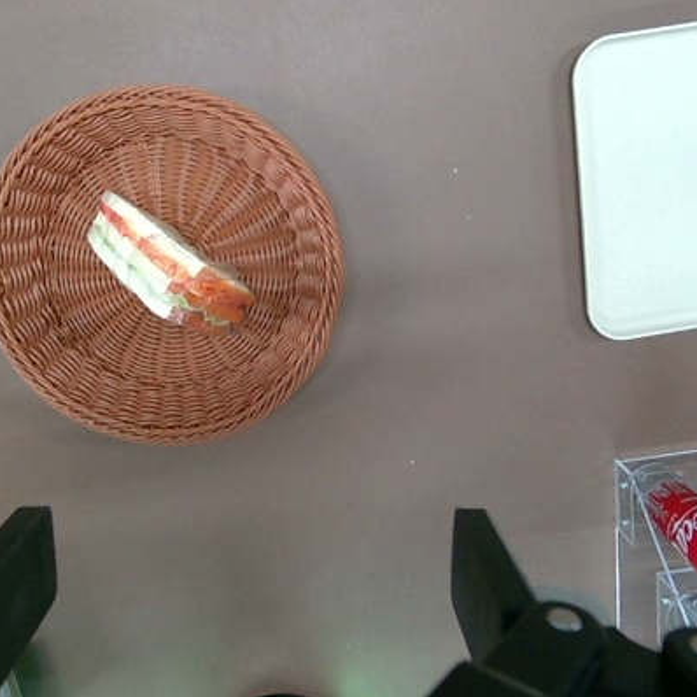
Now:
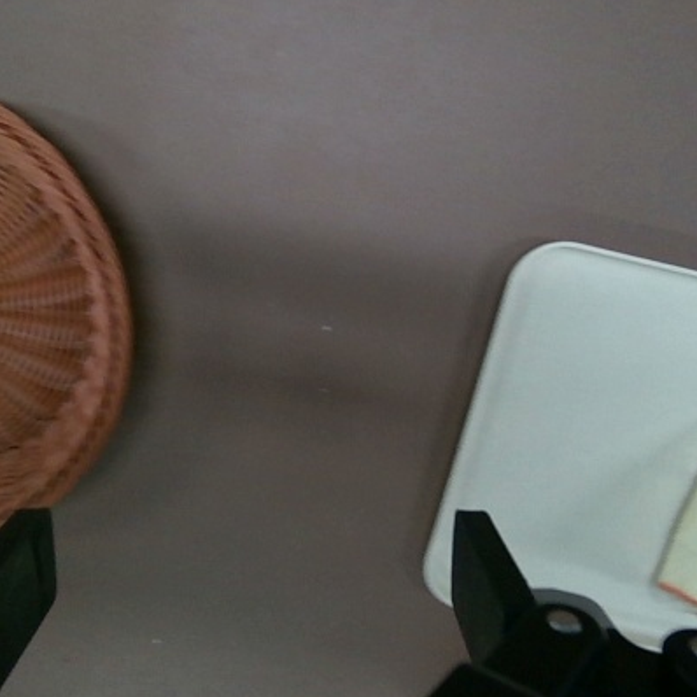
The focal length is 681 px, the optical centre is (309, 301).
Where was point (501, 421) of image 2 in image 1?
[604, 188]
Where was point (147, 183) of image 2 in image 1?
[294, 115]
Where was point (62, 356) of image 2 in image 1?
[277, 264]
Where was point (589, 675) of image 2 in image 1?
on the gripper
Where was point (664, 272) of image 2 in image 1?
[679, 32]
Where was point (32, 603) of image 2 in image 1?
on the gripper
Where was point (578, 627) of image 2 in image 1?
on the gripper
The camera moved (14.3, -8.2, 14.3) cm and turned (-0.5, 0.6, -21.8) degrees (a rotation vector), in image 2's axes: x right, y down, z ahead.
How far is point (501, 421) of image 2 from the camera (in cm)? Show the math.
In image 1: (604, 188)
Lens distortion: small
With the camera's turn undone = (604, 188) rotated by (0.5, -0.6, 21.8) degrees = (618, 298)
Shift in y = 298 − 421 = -123 px
Pixels from centre = 298 − 301 = -3 px
Depth = (focal length × move down − pixels from centre × move ahead) ÷ shift = (681 × (-8.2) − (-3) × 14.3) ÷ (-123) = (-5584.2 − (-42.9)) ÷ (-123) = -5541.3 ÷ (-123) = 45.1 cm
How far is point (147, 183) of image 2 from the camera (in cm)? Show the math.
In image 1: (294, 115)
Lens distortion: small
With the camera's turn undone = (294, 115) rotated by (0.5, -0.6, 21.8) degrees = (358, 115)
Shift in x = 358 − 147 = 211 px
Pixels from centre = 358 − 309 = 49 px
Depth = (focal length × move right − pixels from centre × move ahead) ÷ shift = (681 × 14.3 − 49 × 14.3) ÷ 211 = (9738.3 − 700.7) ÷ 211 = 9037.6 ÷ 211 = 42.8 cm
